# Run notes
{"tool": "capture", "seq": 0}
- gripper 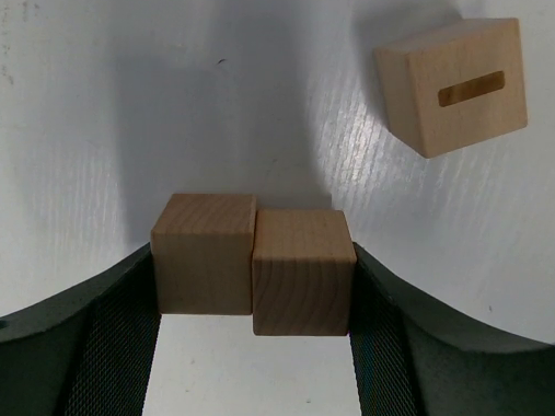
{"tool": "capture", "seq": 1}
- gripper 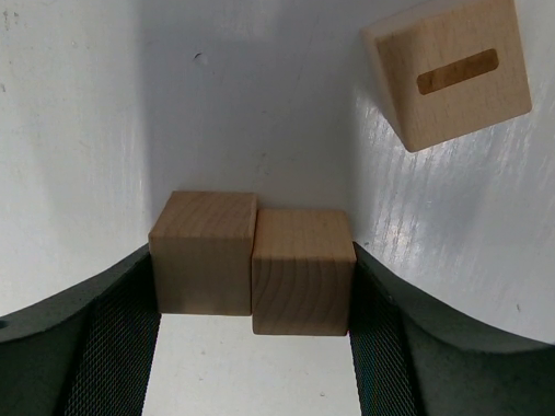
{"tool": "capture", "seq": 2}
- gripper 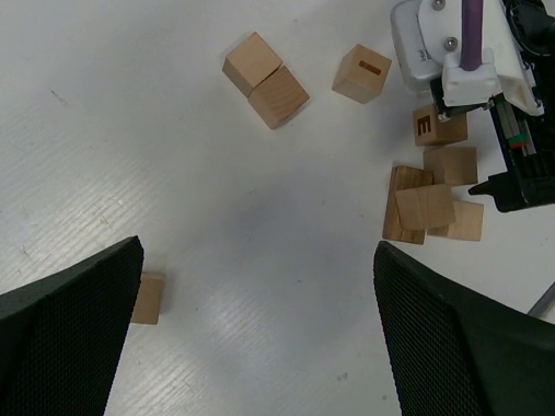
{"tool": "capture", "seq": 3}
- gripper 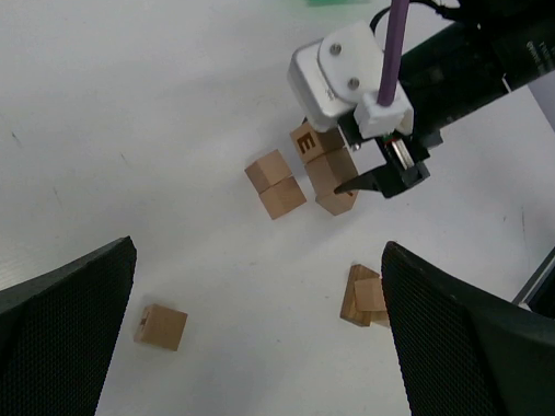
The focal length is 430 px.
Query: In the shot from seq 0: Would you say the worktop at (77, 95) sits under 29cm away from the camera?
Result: Yes.
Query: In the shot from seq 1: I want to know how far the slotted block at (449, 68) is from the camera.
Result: 9.5cm.
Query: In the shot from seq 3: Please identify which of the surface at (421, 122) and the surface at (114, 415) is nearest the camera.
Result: The surface at (421, 122).
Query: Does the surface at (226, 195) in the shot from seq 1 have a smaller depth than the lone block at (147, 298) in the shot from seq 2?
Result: Yes.
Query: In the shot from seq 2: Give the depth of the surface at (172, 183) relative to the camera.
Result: 31.3cm.
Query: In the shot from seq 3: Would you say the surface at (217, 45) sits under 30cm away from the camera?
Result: No.
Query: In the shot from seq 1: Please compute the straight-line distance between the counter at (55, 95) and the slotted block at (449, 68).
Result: 11.6cm.
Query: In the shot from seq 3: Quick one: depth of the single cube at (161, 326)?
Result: 33.5cm.
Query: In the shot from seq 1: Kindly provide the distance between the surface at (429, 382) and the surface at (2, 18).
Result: 14.6cm.
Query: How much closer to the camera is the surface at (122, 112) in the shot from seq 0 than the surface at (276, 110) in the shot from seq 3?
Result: 34.6cm.
